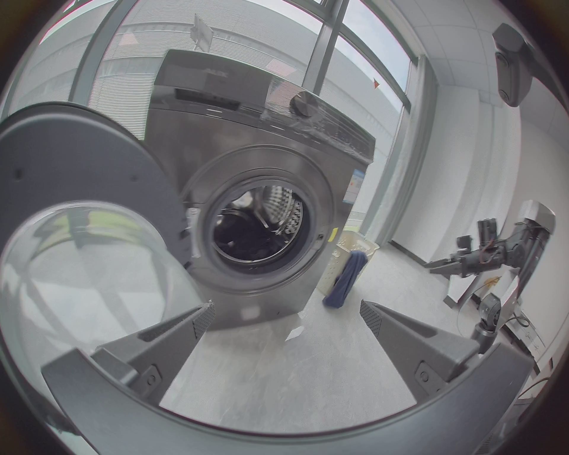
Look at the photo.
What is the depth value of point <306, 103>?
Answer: 26.4 centimeters or so.
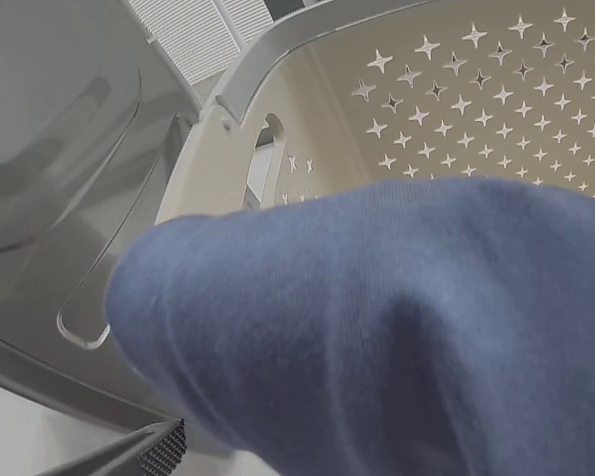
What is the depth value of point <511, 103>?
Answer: 25.8 centimeters or so.
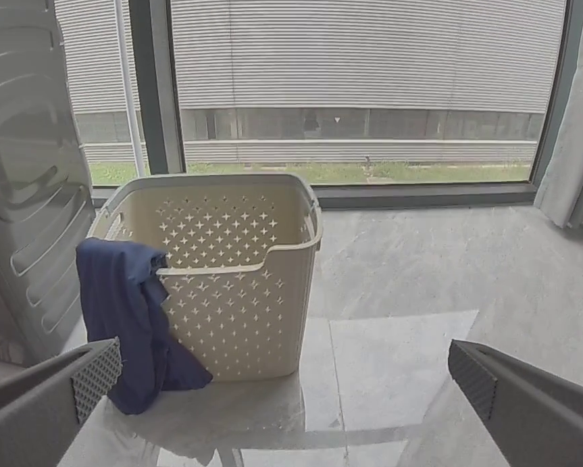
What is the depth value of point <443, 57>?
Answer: 103.5 centimeters or so.
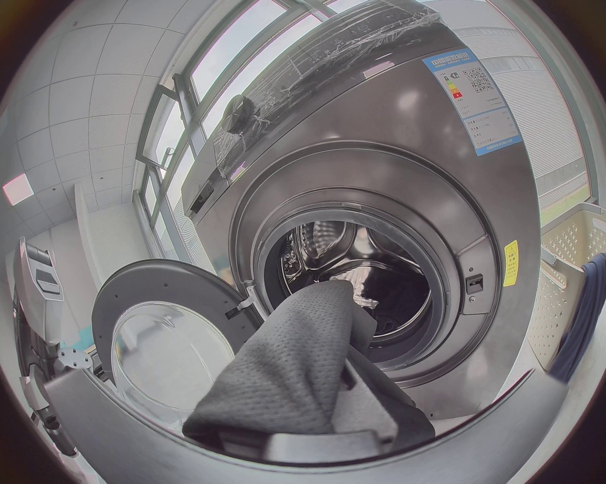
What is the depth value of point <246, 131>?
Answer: 19.3 centimeters or so.
